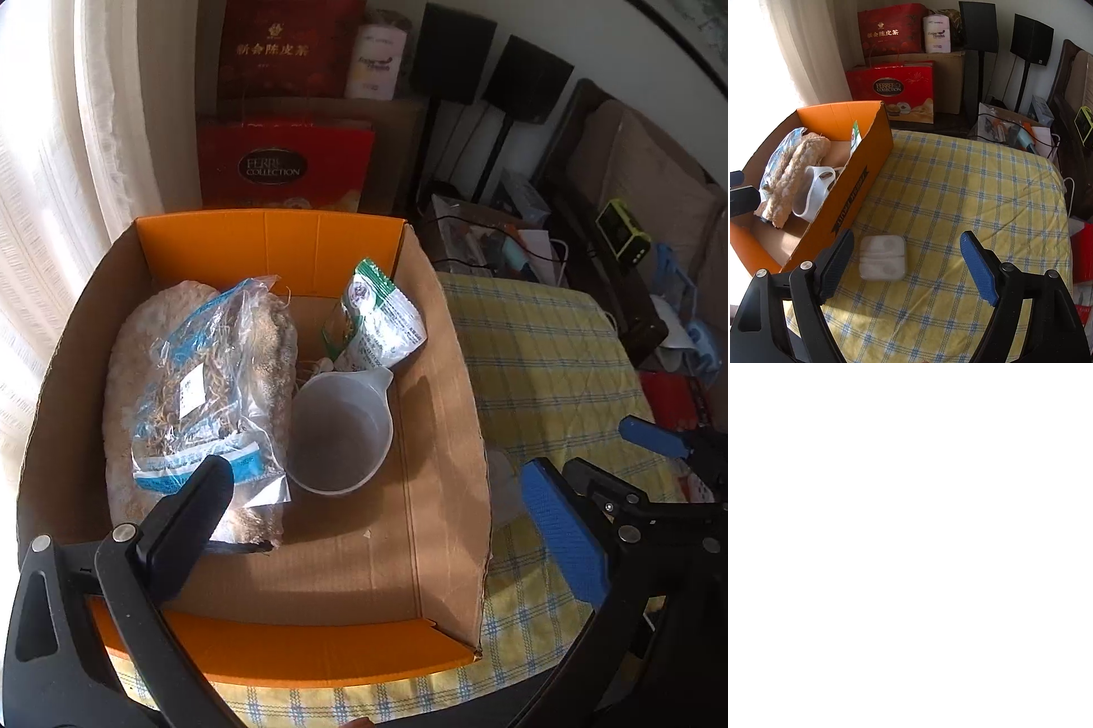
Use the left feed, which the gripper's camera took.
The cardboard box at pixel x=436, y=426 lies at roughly two hundred fifteen millimetres from the camera.
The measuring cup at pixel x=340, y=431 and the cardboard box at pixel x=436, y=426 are sixty-six millimetres apart.
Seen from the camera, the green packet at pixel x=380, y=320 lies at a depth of two hundred forty-five millimetres.
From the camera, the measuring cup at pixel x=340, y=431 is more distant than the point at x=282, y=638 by eighty-seven millimetres.
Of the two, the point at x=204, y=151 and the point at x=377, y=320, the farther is the point at x=204, y=151.
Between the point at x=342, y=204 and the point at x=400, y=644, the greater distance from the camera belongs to the point at x=342, y=204.
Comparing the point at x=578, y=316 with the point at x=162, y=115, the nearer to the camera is the point at x=162, y=115.
